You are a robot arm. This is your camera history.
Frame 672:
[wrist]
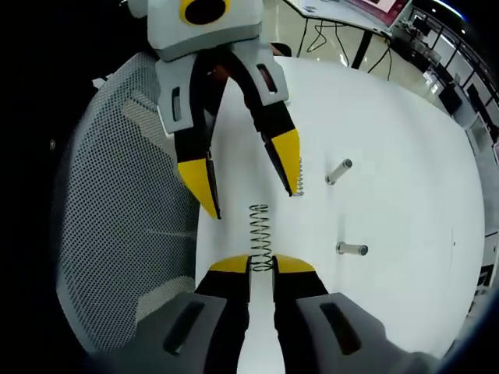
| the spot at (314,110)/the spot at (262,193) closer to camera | The spot at (262,193) |
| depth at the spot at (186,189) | 0.225 m |
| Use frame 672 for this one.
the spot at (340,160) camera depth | 0.228 m |
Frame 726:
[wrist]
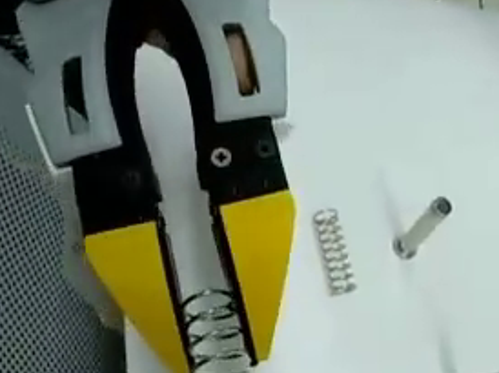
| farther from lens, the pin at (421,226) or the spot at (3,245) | The pin at (421,226) |
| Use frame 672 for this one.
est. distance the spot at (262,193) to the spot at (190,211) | 0.109 m |
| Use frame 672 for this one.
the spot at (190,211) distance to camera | 0.227 m |
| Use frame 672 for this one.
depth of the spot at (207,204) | 0.118 m |
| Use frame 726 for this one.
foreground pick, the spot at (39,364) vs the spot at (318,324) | The spot at (39,364) |
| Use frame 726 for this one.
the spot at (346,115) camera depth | 0.299 m |
